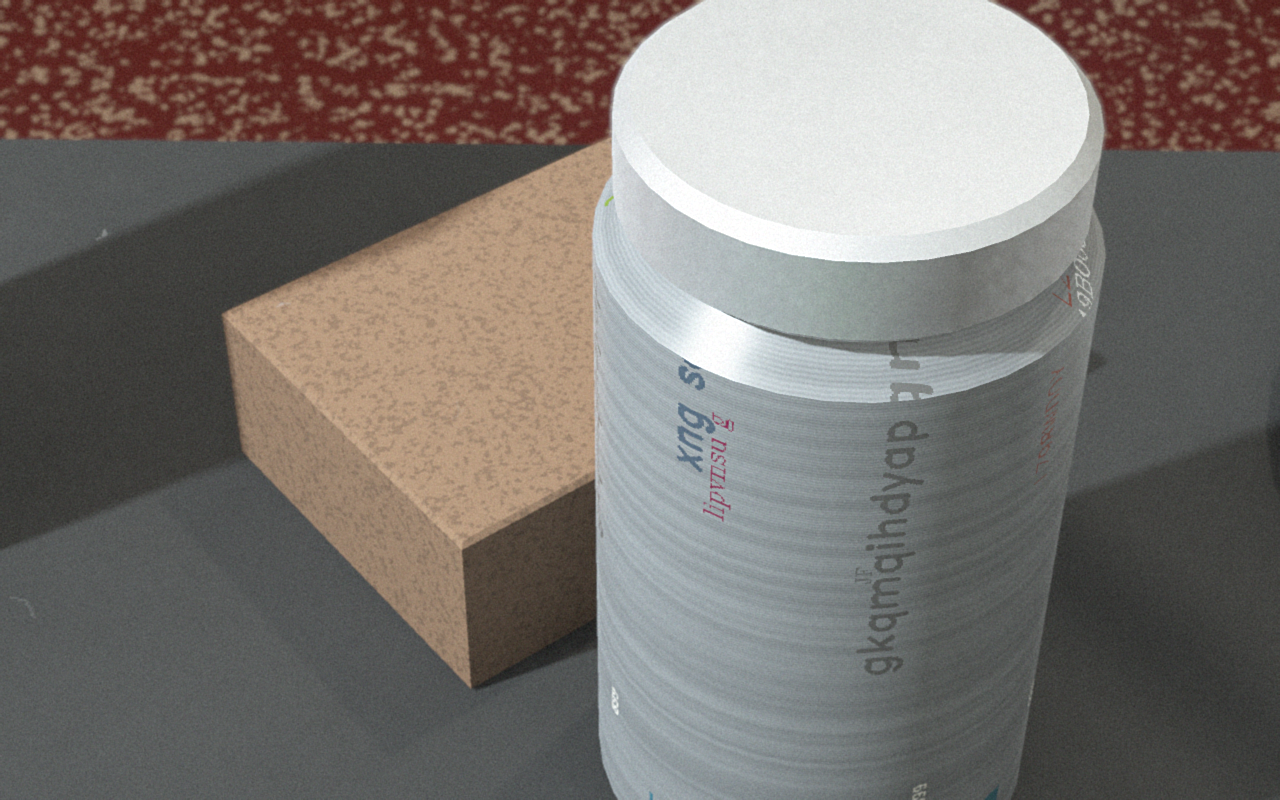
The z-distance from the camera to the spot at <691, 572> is 29.3 cm.
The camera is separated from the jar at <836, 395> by 26.6 cm.
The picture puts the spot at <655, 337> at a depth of 27.4 cm.
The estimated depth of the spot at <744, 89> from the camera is 27.6 cm.
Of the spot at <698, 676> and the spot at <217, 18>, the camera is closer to the spot at <698, 676>.
